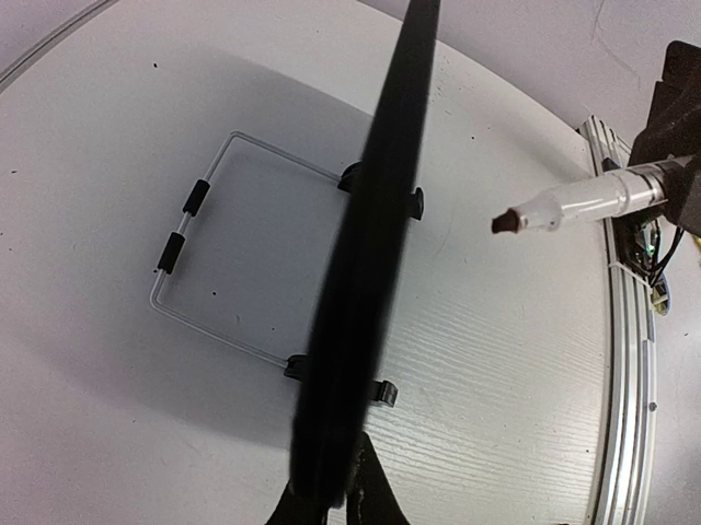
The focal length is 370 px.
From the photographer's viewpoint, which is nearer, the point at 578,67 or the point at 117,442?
the point at 117,442

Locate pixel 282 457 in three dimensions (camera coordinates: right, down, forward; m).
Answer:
(-0.037, 0.126, 0.207)

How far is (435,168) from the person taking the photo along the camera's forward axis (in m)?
0.351

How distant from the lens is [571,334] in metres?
0.324

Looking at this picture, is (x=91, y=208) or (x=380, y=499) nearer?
(x=380, y=499)

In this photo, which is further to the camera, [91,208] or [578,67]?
[578,67]

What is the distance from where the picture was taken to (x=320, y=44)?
1.268ft

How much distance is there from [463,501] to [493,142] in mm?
377

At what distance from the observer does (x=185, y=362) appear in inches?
8.41

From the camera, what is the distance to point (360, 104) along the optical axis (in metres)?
0.359

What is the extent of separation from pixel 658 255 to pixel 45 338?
0.721 m

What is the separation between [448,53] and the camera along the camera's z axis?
18.62 inches

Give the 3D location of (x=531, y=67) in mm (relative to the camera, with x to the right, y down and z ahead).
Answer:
(304, -301, 489)

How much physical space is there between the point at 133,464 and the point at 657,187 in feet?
0.874

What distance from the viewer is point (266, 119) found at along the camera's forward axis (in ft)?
1.025

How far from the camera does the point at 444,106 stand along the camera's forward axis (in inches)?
15.95

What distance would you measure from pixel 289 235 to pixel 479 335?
172 mm

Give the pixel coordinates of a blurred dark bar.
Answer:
(374, 240)
